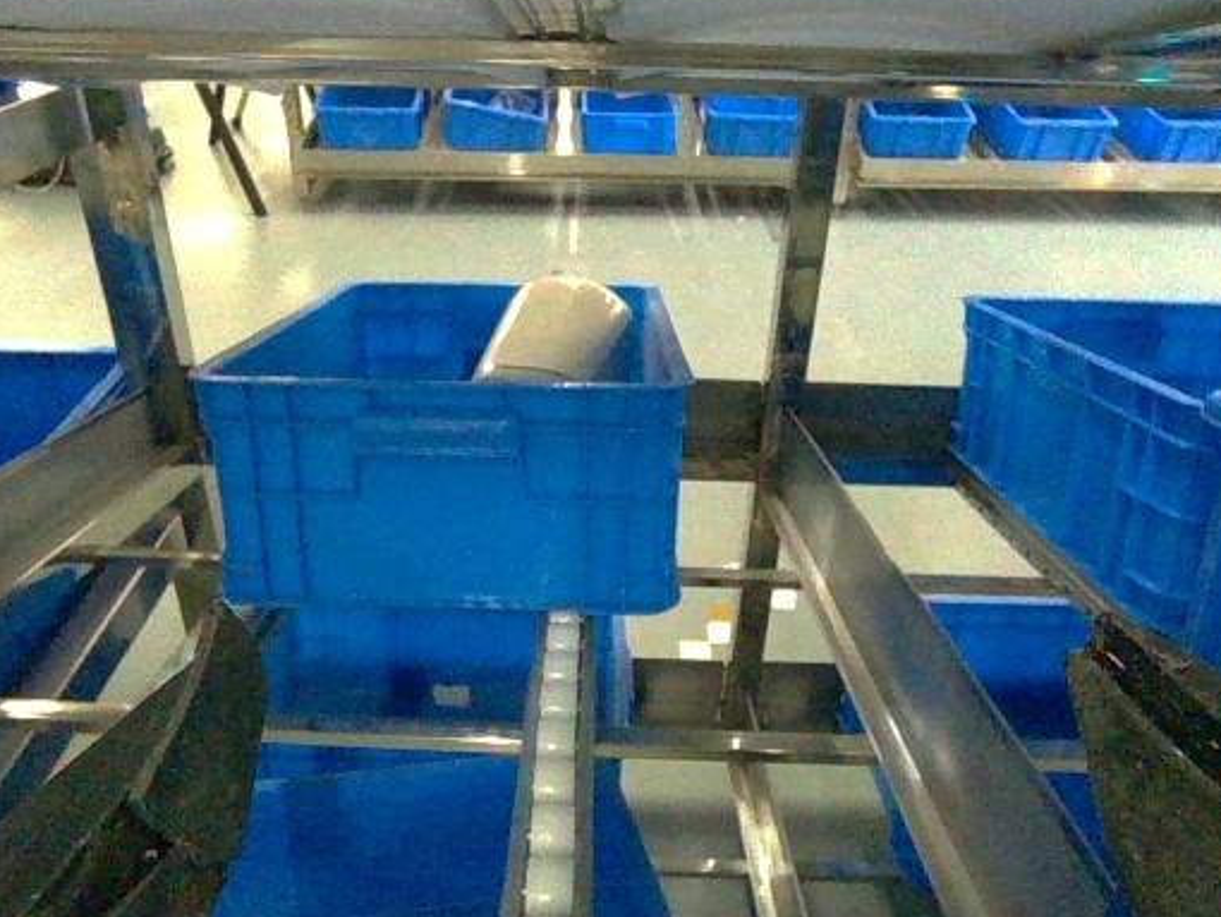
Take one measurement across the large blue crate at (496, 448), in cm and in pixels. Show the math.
True size ≈ 30.2 cm
Edge pixels: (210, 444), (680, 451)
Apparent size = sqrt((680 - 210)^2 + (451 - 444)^2) = 470 px
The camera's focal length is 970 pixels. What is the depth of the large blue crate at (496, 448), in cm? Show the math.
Depth = focal length * true size / apparent size = 970 * 30.2 / 470 = 62.3 cm
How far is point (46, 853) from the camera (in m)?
0.07
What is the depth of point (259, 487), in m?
0.63
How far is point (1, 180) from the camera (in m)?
0.78
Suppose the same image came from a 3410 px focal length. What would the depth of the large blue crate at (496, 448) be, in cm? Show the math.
Depth = focal length * true size / apparent size = 3410 * 30.2 / 470 = 219.1 cm
